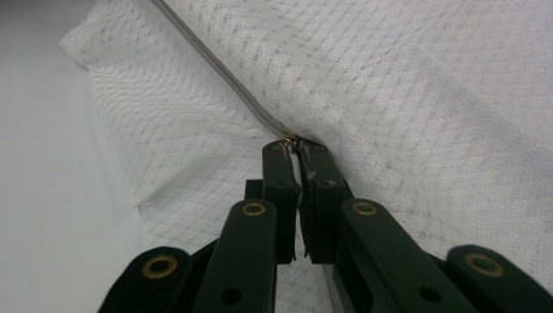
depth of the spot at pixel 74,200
Roughly 148 mm.
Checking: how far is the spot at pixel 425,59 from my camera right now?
Roughly 126 mm.
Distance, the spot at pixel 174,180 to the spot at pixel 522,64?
Roughly 160 mm.
